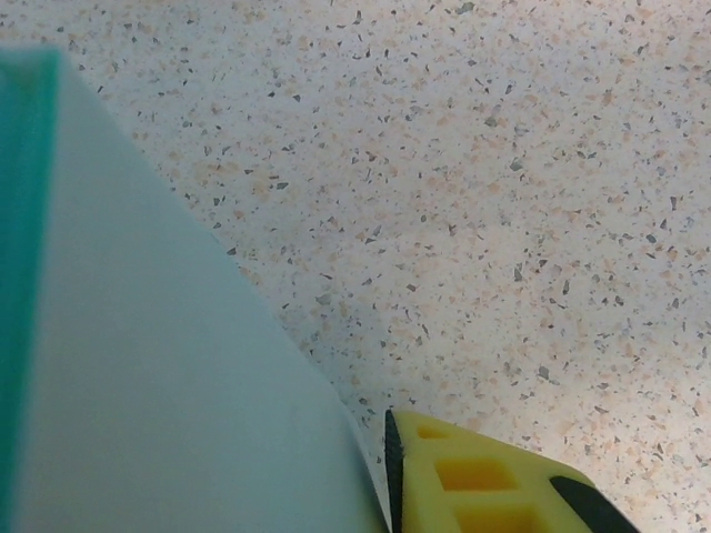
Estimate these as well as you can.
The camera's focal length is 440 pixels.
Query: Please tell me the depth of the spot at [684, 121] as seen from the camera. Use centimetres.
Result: 15.1 cm.
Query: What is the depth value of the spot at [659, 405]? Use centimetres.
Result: 13.5 cm.
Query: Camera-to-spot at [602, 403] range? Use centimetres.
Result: 13.4 cm.
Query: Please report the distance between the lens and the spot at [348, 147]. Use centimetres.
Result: 14.3 cm.
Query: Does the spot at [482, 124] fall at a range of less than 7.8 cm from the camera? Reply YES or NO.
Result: NO.
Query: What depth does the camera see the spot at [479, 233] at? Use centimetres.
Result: 14.1 cm.
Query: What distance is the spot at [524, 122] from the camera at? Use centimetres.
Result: 14.8 cm.
